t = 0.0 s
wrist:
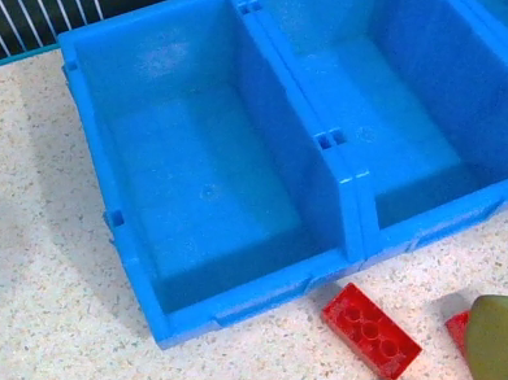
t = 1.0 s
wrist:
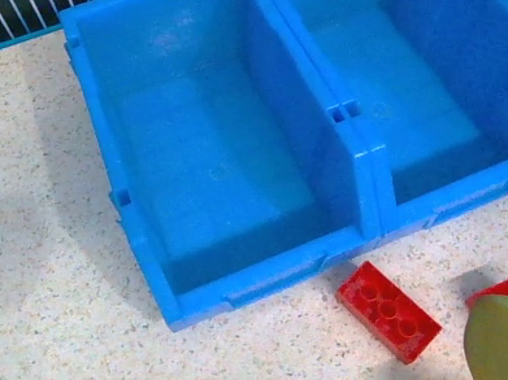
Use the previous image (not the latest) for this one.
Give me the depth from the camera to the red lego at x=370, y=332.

35.7 cm

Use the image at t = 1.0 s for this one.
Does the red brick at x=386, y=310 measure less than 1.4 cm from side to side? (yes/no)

no

